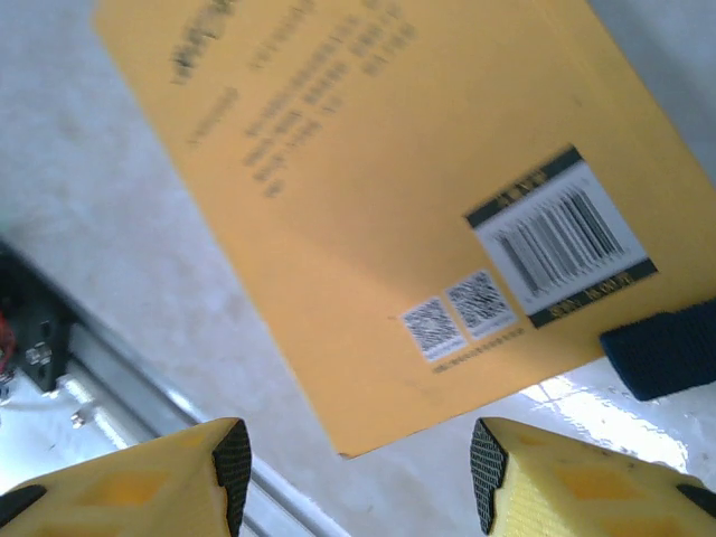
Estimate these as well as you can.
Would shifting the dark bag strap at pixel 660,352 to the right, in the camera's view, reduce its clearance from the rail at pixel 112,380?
no
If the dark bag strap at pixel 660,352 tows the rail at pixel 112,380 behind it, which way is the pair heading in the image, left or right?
right
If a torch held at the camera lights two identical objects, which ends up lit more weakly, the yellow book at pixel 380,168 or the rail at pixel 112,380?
the rail
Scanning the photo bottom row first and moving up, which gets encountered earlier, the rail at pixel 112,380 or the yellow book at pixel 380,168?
the rail
